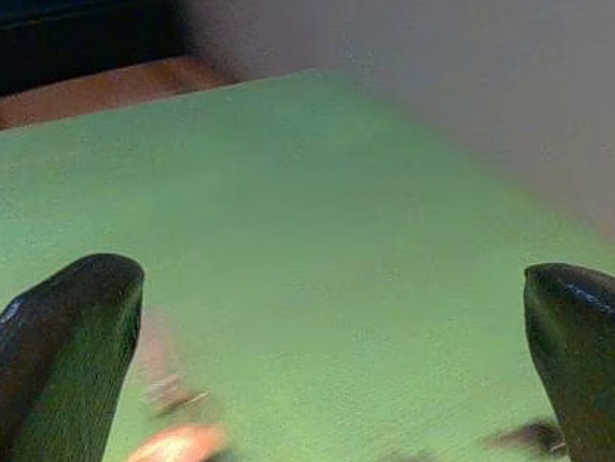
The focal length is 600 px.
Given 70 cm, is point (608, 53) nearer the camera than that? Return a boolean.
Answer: True
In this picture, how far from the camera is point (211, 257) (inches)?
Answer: Approximately 16.6 in.
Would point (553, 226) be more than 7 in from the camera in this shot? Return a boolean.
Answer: True
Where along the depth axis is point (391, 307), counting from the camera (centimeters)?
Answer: Maybe 38.9 cm.
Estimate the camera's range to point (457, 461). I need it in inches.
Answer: Maybe 11.9 in.
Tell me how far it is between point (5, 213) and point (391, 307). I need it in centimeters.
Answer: My estimate is 30.5 cm.
